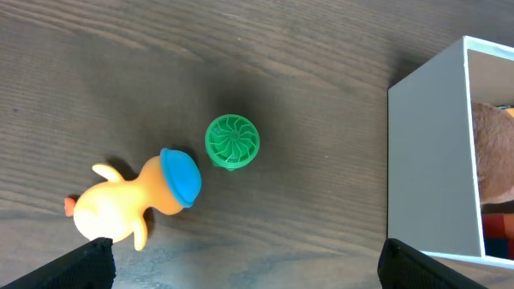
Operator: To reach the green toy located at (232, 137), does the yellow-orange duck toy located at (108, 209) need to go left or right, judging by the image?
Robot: right
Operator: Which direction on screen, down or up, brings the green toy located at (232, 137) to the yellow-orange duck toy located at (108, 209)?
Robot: down
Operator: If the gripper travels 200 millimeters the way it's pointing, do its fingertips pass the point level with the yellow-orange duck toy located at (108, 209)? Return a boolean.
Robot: true
